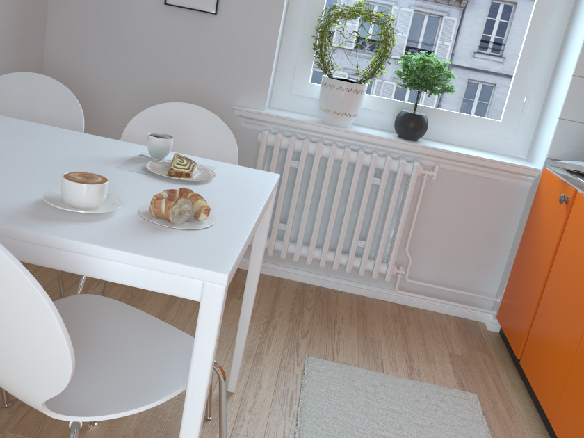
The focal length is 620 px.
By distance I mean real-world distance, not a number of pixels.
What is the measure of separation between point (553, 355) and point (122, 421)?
1516 millimetres

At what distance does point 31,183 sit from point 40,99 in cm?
101

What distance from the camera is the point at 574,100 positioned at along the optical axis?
2.67 meters

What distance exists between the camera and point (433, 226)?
298 cm

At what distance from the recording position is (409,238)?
2928 mm

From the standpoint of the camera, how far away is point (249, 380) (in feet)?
7.17

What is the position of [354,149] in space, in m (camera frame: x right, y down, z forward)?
(0.29, -0.33, 2.90)

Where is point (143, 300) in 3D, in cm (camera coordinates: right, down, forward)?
(-63, 34, 259)

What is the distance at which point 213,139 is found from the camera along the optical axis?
2250mm

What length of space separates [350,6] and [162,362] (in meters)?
1.98

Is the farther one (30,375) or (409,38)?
(409,38)

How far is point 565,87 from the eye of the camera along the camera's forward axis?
2693 millimetres

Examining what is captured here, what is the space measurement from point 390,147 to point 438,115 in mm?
328

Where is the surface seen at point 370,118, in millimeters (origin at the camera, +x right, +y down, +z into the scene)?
(389, -496, 3039)

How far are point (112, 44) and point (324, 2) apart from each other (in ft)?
3.34

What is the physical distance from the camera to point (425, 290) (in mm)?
3077

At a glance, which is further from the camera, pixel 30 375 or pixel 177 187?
pixel 177 187

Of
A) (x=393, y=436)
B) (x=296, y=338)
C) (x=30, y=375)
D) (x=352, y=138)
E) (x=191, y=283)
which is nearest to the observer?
(x=30, y=375)

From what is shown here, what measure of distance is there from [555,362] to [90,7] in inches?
97.5

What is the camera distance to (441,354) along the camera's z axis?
266 centimetres

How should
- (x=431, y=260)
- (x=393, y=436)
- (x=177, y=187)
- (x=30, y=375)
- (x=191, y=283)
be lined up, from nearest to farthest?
(x=30, y=375)
(x=191, y=283)
(x=177, y=187)
(x=393, y=436)
(x=431, y=260)

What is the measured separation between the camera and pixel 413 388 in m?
2.34

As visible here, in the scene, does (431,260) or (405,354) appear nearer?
(405,354)
